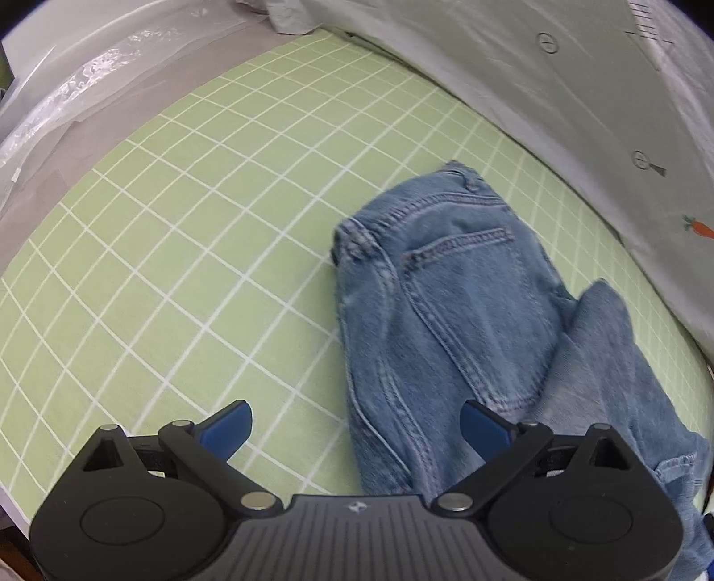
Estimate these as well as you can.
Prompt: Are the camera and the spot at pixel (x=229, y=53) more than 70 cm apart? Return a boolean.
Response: False

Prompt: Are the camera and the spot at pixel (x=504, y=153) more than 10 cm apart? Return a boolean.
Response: True

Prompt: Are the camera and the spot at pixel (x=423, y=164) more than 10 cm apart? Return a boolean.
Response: True

